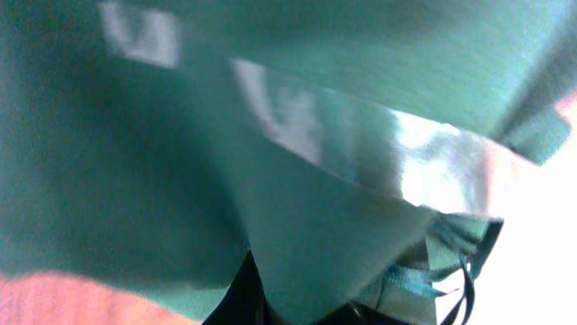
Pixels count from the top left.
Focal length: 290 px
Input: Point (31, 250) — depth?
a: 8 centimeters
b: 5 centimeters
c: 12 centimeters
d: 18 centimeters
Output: c
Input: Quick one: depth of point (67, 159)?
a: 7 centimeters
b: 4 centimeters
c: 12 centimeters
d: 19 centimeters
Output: c
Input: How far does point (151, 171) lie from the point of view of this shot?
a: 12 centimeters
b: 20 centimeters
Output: a
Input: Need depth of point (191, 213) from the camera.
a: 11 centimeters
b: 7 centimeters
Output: a
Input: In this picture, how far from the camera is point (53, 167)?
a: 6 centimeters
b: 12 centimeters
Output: b
